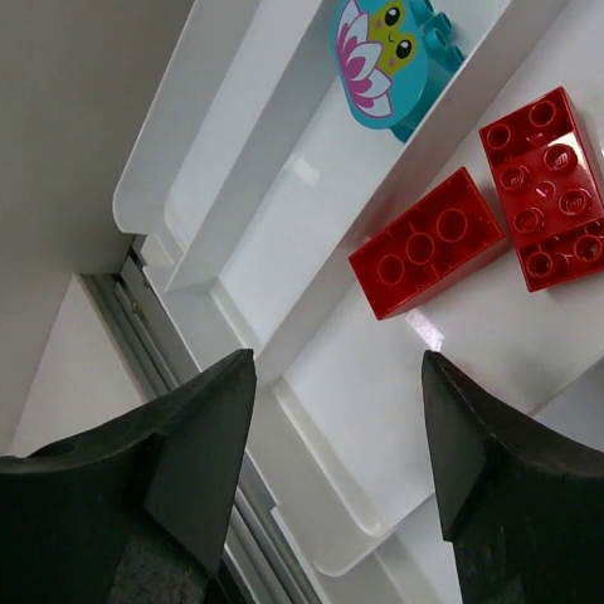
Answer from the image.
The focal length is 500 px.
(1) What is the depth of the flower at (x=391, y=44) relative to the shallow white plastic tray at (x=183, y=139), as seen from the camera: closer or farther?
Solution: Closer
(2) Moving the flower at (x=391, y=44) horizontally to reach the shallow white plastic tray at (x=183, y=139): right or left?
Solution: Left
